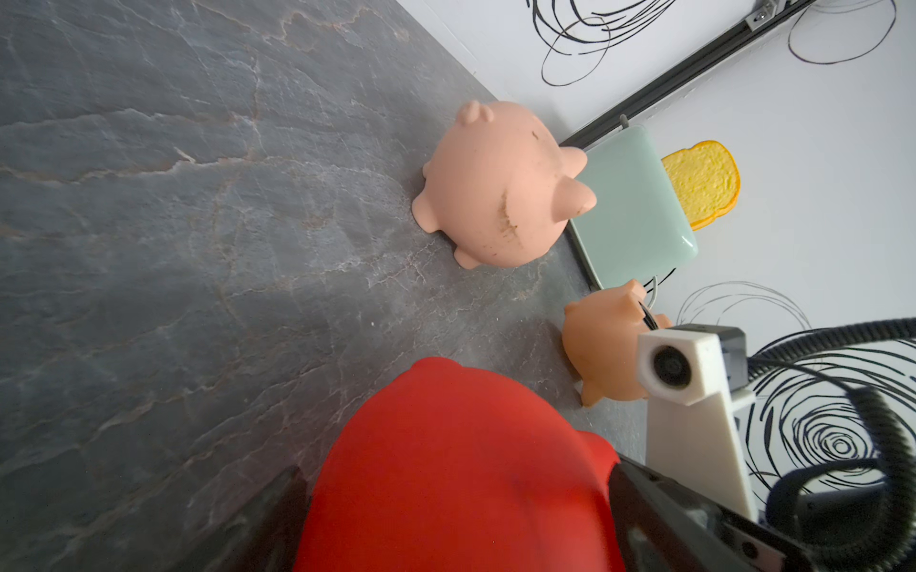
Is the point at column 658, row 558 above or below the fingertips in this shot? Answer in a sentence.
The point at column 658, row 558 appears below the fingertips in the shot.
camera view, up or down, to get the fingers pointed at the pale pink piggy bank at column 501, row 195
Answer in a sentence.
Go up.
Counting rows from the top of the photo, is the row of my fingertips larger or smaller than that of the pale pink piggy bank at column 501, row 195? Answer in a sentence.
The row number is larger for the fingertips.
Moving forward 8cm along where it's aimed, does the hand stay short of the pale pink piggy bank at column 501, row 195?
yes
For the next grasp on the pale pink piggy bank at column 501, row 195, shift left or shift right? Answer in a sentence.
I'd say right.
